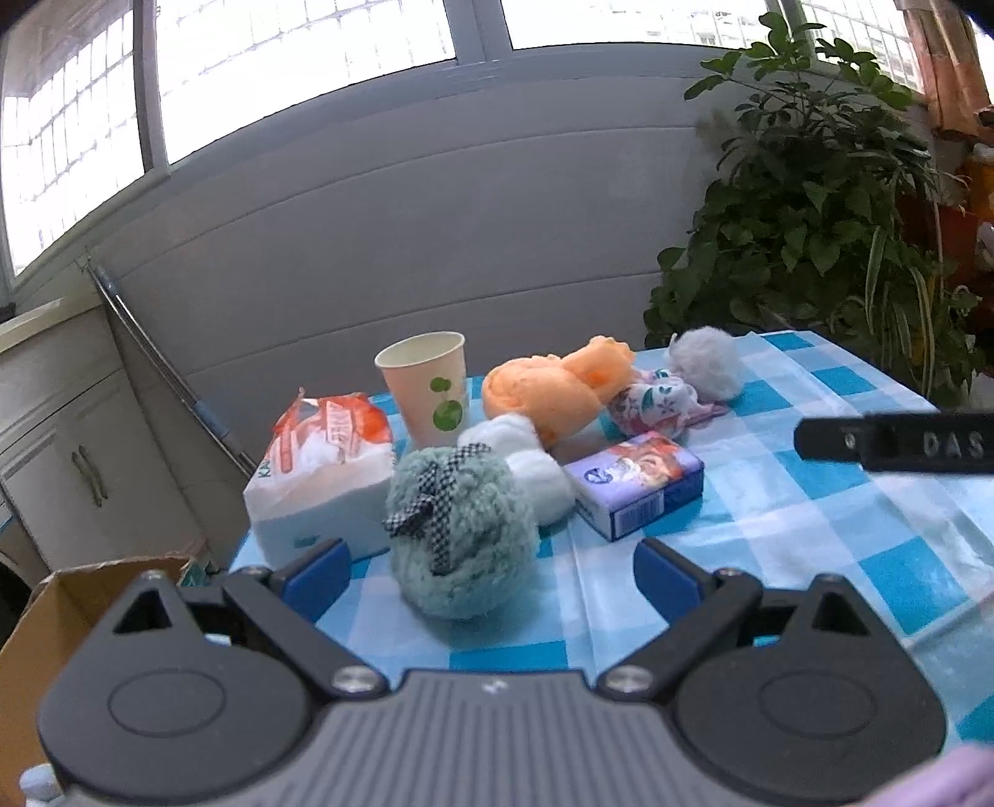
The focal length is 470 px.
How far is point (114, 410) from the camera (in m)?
0.827
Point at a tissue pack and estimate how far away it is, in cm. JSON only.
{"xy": [323, 466], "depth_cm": 24.3}
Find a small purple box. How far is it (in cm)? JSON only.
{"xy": [636, 485], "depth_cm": 24.2}
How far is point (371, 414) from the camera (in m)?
0.317
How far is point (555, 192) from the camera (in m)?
0.755
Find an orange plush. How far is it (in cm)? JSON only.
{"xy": [547, 390], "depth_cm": 29.2}
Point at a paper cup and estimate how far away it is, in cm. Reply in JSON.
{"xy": [426, 385], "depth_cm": 33.2}
